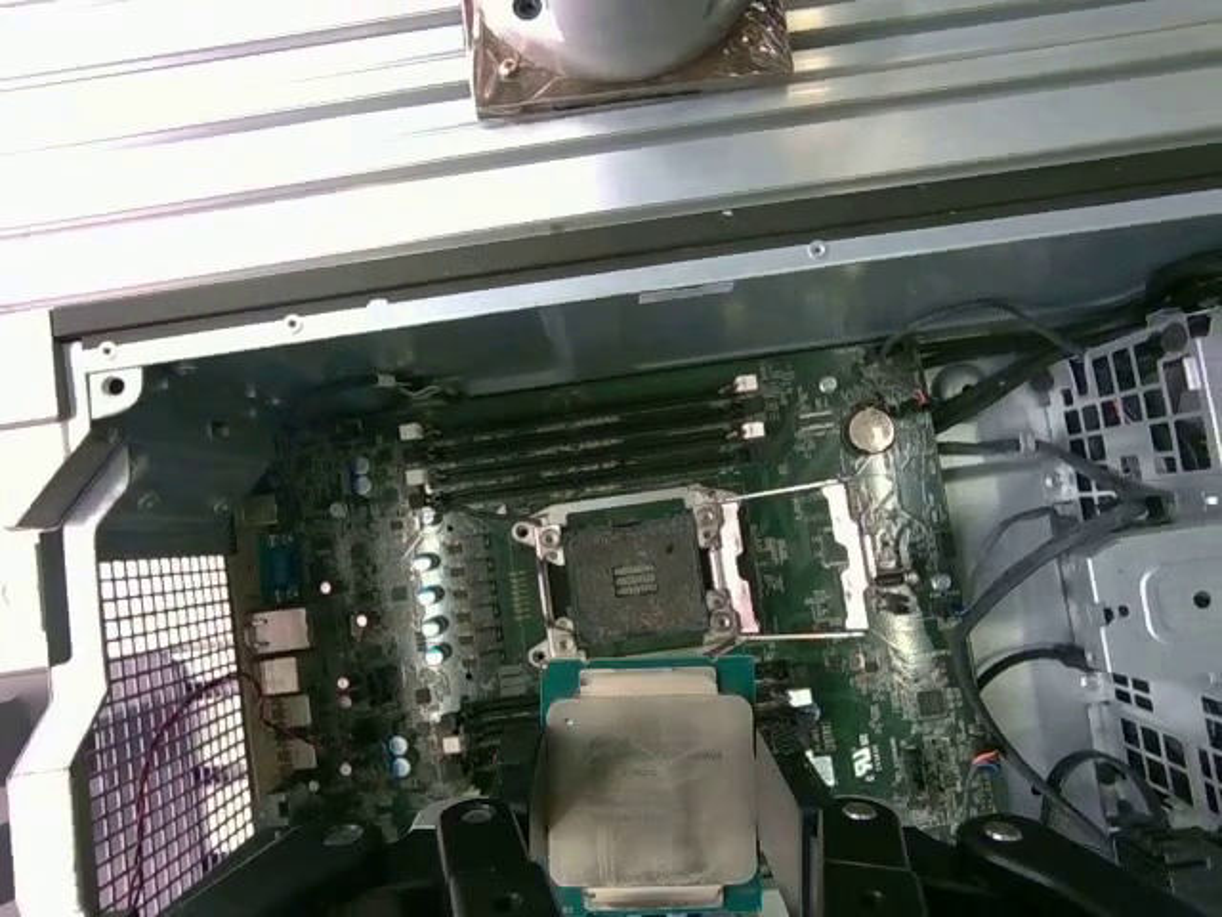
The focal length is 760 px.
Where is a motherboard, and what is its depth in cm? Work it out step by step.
Pixel: (443, 543)
Endpoints: (247, 632), (957, 588)
Span in the image = √((957 - 247)² + (632 - 588)²) = 711 px
Physical span ≈ 30.4 cm
Distance from the camera = focal length × physical span / span in the image = 760 × 30.4 / 711 = 32.5 cm
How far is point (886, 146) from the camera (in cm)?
36.8
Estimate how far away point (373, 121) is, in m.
0.383
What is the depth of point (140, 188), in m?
0.381
